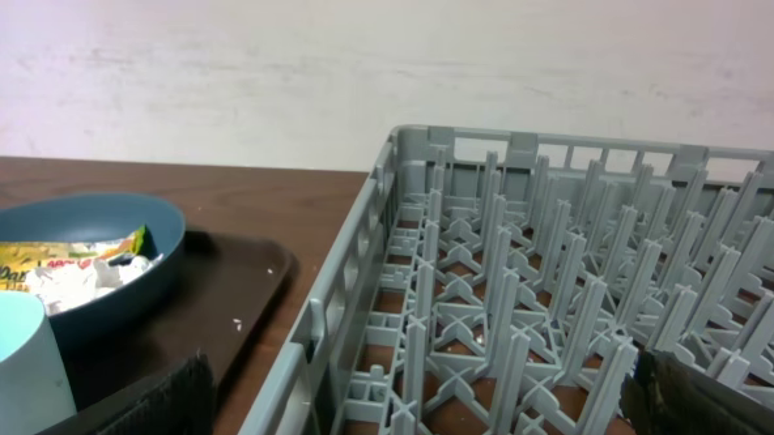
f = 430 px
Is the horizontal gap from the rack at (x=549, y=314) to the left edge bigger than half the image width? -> yes
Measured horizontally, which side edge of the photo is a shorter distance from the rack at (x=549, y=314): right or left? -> right
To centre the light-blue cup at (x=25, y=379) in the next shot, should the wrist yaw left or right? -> left
